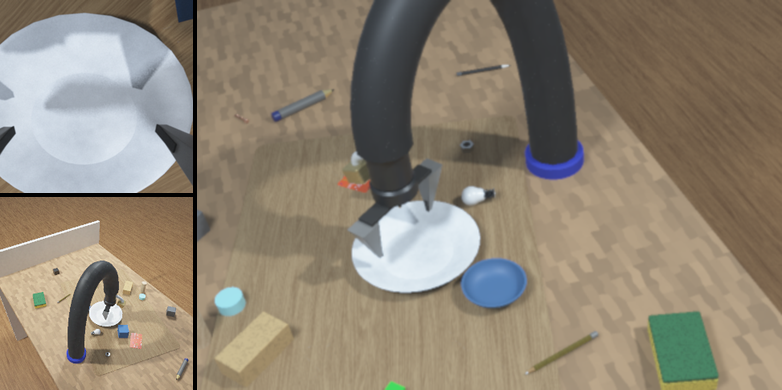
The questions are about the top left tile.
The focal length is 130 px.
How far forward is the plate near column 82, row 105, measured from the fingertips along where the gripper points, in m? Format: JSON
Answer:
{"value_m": 0.030}
